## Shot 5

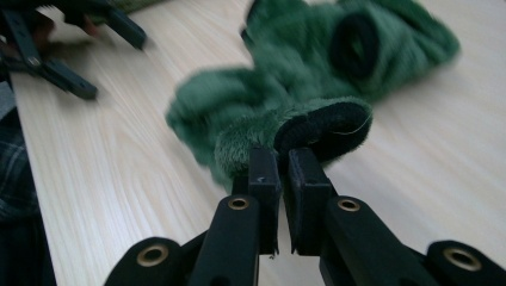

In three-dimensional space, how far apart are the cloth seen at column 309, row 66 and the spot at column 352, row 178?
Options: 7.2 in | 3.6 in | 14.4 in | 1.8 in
3.6 in
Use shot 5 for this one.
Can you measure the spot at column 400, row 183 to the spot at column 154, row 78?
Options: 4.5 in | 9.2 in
9.2 in
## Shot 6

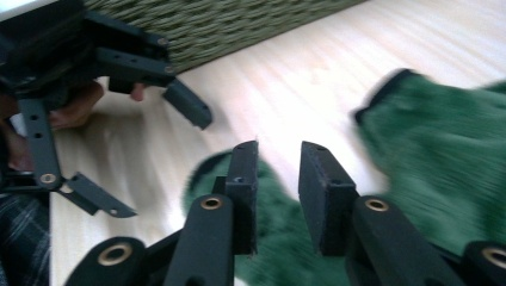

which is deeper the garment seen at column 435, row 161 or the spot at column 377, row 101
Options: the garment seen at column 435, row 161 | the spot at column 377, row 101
the spot at column 377, row 101
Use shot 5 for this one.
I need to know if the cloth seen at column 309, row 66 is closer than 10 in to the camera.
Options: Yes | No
Yes
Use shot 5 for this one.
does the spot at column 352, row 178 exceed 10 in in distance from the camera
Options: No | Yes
No
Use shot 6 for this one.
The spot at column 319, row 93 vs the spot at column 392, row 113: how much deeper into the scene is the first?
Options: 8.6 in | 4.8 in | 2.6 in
2.6 in
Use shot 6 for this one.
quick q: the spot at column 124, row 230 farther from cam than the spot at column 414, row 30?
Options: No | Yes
No
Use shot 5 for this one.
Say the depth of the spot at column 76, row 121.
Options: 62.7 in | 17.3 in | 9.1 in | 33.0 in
9.1 in
